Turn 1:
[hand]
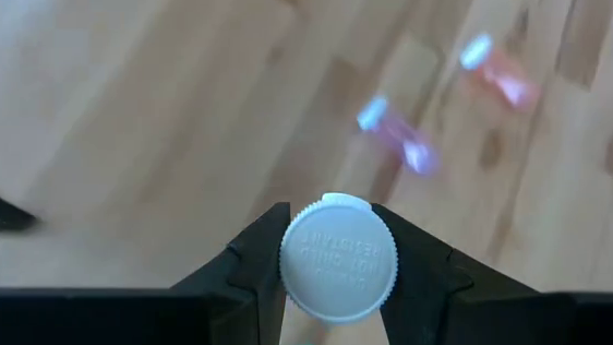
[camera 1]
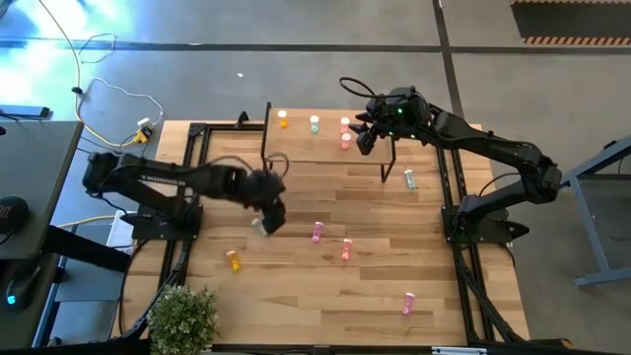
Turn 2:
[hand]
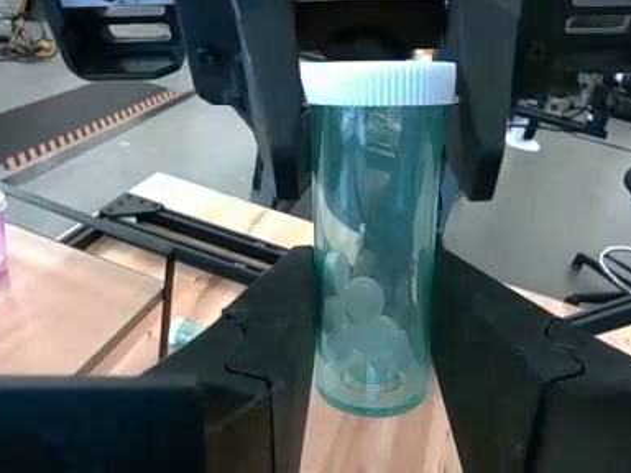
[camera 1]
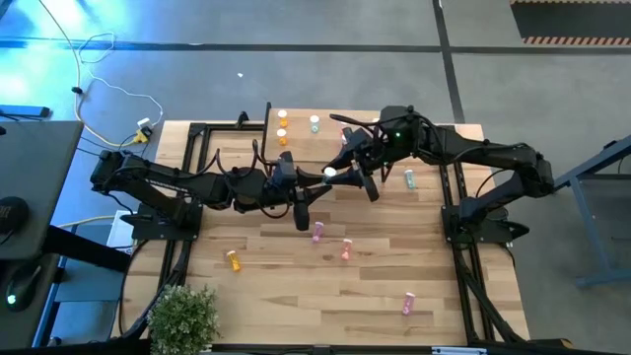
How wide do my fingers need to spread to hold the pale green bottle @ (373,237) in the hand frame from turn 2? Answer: 0.023 metres
